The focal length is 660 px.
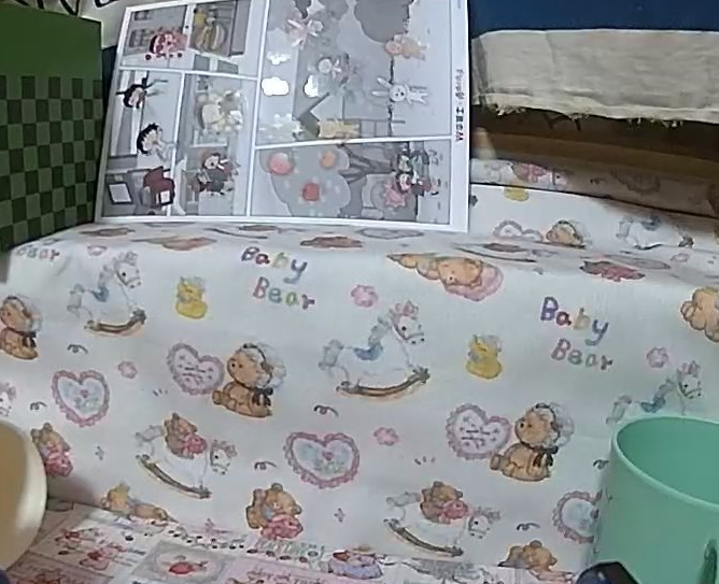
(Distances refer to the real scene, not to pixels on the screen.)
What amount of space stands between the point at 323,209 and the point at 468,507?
180 millimetres

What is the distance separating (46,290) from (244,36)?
19.9 centimetres

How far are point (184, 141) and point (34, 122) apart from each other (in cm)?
9.4

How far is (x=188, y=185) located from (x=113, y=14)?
0.482 ft

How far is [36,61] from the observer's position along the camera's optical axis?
1.010 feet

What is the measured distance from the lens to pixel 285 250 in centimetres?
29.2

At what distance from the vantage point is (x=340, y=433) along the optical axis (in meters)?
0.29

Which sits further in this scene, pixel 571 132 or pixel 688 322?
pixel 571 132

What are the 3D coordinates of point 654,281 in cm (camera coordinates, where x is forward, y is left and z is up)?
(26.5, -12.7, 0.7)

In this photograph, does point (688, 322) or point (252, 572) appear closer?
point (688, 322)

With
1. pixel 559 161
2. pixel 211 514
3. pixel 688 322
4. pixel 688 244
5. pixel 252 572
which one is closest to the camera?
pixel 688 322

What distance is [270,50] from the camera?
15.10 inches

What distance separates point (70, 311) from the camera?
0.989ft

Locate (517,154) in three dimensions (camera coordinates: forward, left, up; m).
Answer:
(0.375, -0.092, 0.082)

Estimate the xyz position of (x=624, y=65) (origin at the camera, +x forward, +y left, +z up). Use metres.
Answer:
(0.289, -0.129, 0.112)

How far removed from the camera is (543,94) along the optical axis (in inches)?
13.12

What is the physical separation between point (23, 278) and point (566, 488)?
0.28m

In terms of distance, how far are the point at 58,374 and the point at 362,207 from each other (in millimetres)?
188

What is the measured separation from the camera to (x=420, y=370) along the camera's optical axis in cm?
27.6

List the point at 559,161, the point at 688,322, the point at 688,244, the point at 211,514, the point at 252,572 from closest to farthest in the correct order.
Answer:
the point at 688,322
the point at 252,572
the point at 211,514
the point at 688,244
the point at 559,161

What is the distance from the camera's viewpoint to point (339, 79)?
0.38 m

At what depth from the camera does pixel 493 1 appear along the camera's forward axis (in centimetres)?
35.9

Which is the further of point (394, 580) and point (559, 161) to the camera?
point (559, 161)
